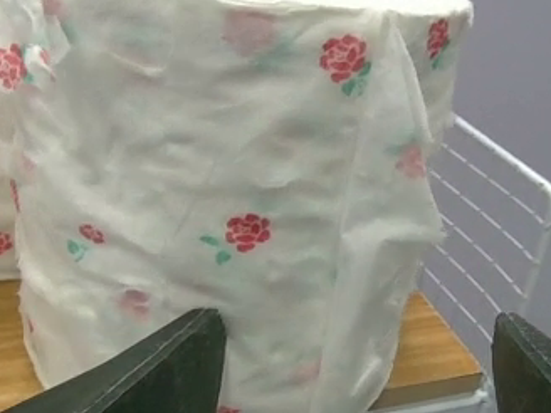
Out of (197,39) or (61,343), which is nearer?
(197,39)

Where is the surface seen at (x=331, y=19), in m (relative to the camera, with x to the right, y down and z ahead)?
(0.011, -0.034, 0.122)

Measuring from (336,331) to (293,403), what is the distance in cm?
2.3

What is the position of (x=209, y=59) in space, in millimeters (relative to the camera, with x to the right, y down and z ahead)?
(-11, -26, 121)

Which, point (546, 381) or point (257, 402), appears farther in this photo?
point (257, 402)

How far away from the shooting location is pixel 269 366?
0.503 feet

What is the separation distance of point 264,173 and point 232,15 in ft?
0.101

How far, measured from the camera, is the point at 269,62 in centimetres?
12.3

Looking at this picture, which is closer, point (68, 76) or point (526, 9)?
point (68, 76)

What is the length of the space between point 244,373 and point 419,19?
0.087m

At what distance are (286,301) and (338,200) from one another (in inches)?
1.02

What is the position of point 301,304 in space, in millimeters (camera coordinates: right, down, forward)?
(6, 22, 148)

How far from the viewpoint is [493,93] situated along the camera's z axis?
453 mm

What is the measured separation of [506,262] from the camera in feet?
1.666

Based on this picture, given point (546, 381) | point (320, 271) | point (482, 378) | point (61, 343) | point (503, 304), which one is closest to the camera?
point (546, 381)

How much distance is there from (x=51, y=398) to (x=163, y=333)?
0.031 metres

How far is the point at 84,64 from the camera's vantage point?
127 millimetres

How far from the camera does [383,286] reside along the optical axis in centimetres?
14.7

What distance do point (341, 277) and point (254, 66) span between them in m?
0.051

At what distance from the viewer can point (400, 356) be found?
0.213m

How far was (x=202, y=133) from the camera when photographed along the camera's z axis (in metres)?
0.129

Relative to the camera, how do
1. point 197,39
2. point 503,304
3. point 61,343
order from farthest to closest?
point 503,304 → point 61,343 → point 197,39

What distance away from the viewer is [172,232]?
0.454 ft
